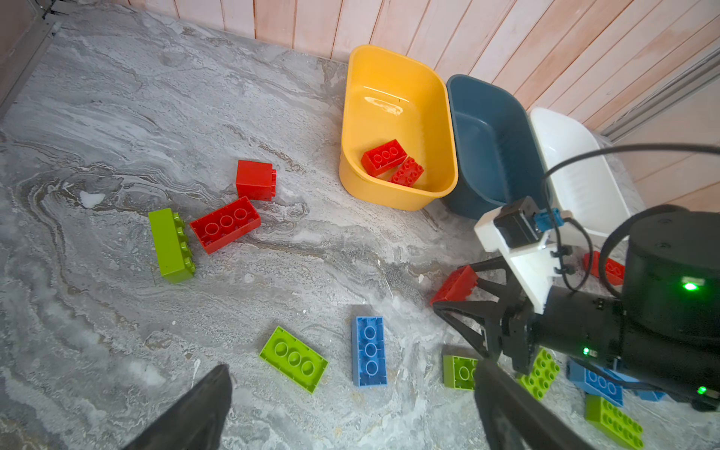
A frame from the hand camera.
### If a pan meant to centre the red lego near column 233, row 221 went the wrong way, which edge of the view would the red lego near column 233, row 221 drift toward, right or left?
left

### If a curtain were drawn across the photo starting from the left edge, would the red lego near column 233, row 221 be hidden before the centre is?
yes

